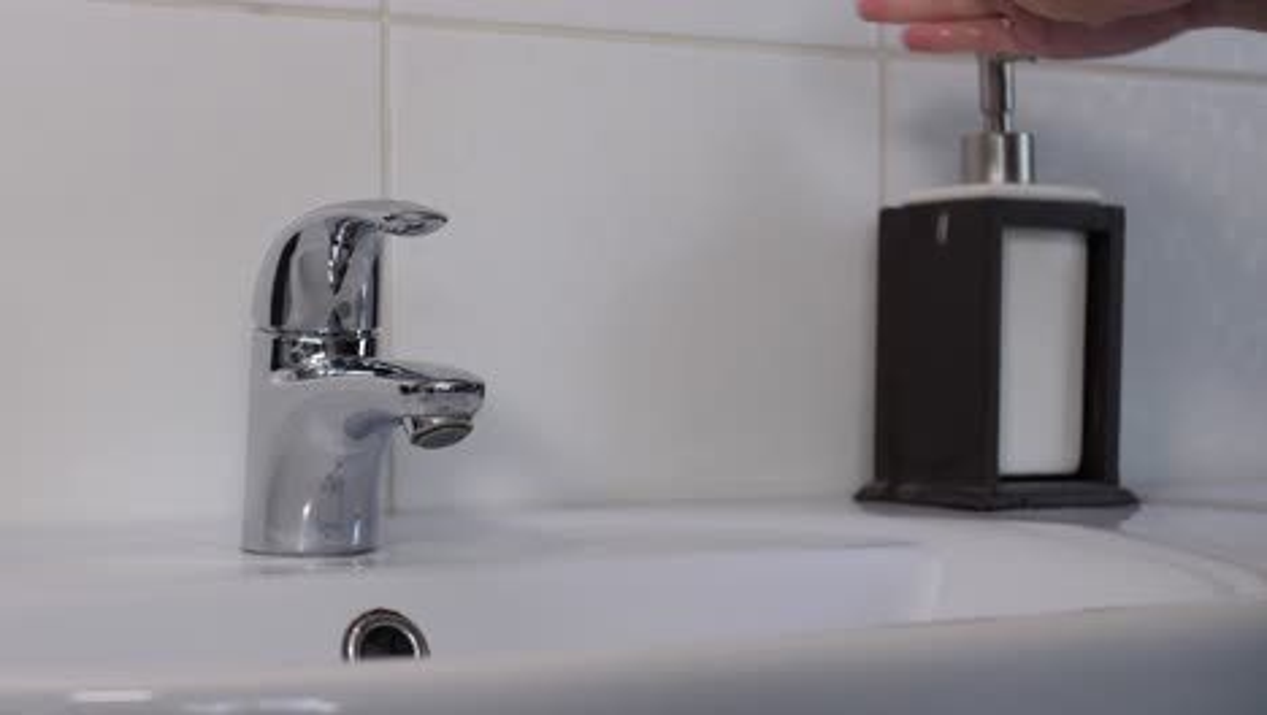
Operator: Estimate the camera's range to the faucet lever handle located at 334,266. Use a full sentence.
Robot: Seen from the camera, the faucet lever handle located at 334,266 lies at a depth of 88.8 cm.
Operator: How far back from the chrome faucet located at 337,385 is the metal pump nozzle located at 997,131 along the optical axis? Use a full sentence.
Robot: The metal pump nozzle located at 997,131 sits deeper in the scene than the chrome faucet located at 337,385, by 13.8 cm.
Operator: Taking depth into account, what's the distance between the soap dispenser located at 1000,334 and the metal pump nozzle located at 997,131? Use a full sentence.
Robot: A straight line from the soap dispenser located at 1000,334 to the metal pump nozzle located at 997,131 would be 8.9 cm long.
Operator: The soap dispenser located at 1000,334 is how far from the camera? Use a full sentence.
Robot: The range from the camera to the soap dispenser located at 1000,334 is 99.6 cm.
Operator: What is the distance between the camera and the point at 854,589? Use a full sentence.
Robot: Along the camera's viewing axis, the point at 854,589 is 91.8 cm out.
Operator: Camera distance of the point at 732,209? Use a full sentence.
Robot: The point at 732,209 is at a depth of 103.7 cm.
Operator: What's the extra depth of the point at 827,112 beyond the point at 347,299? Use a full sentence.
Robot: The camera's distance to the point at 827,112 is greater than its distance to the point at 347,299 by 16.1 cm.
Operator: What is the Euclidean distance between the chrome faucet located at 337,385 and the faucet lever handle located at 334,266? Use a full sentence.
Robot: The chrome faucet located at 337,385 and the faucet lever handle located at 334,266 sit about 4.3 cm from each other.
